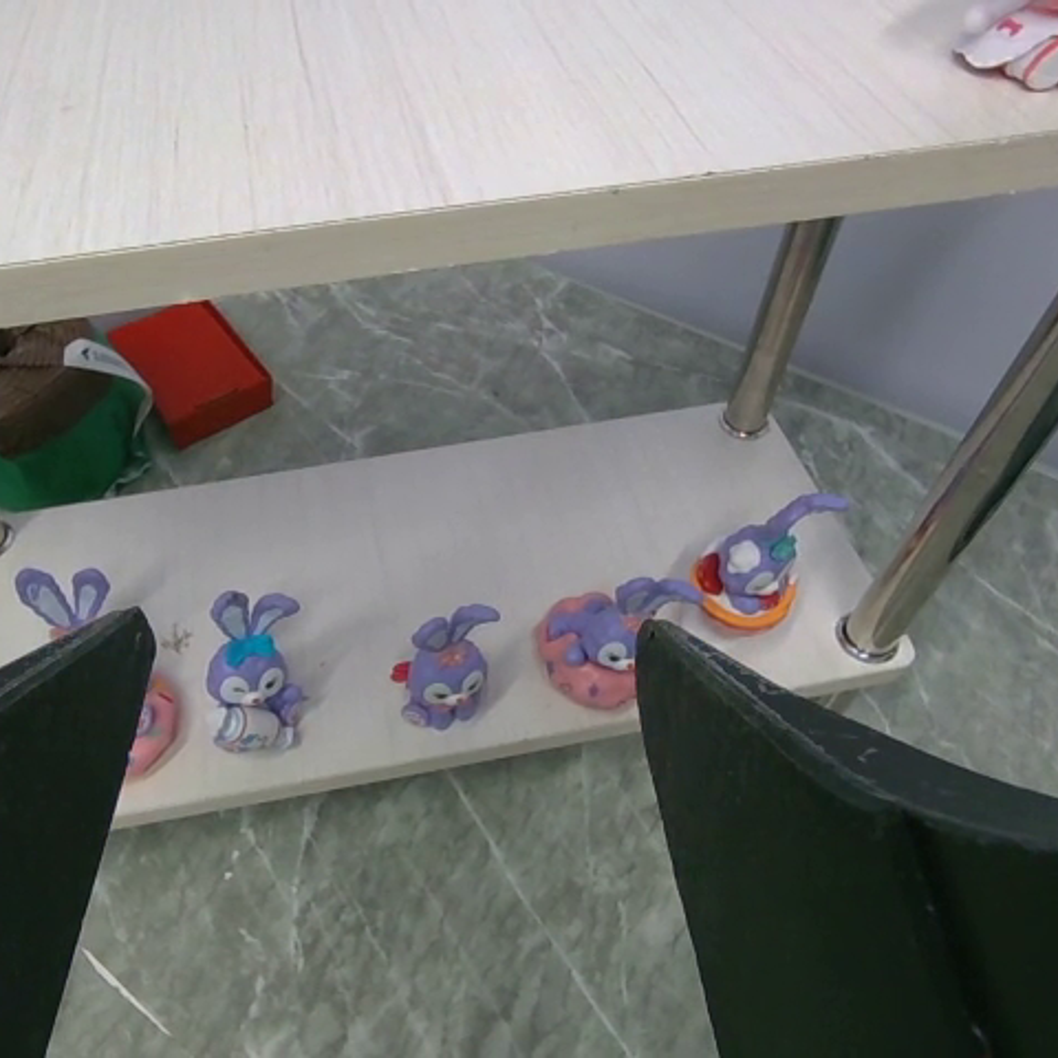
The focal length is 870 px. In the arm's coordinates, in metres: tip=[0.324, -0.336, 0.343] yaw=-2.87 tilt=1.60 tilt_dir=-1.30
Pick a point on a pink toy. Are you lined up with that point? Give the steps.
Pink toy: pixel (1050, 42)
Where the gripper would land if it went straight down: (437, 1035)
Error right in the picture: about 0.156 m
Error up in the picture: about 0.141 m
Picture right, in the arm's axes = (cos(yaw), sin(yaw)) = (cos(-2.87), sin(-2.87)) = (-0.963, -0.268)
Picture up, in the arm's axes = (-sin(yaw), cos(yaw)) = (0.268, -0.963)
Move = error right * picture right + error up * picture up = 0.156 * (-0.963, -0.268) + 0.141 * (0.268, -0.963) = (-0.112, -0.178) m
New position = tip + move = (0.324, -0.336) + (-0.112, -0.178) = (0.212, -0.514) m
Distance to move = sqrt((-0.112)^2 + (-0.178)^2) = 0.210 m
Lined up (within 0.02 m)? 0.210 >= 0.02, so no
